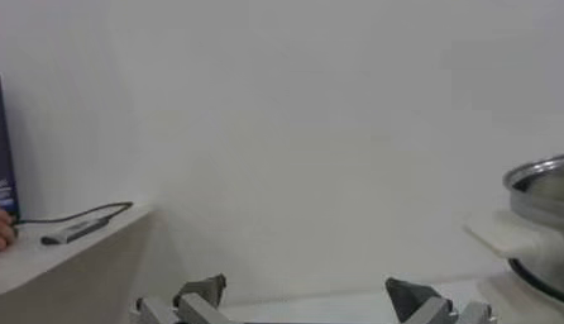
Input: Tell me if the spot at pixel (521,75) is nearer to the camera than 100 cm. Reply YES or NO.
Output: YES
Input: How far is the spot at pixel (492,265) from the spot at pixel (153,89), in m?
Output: roughly 0.634 m
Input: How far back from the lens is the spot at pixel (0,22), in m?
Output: roughly 0.741 m
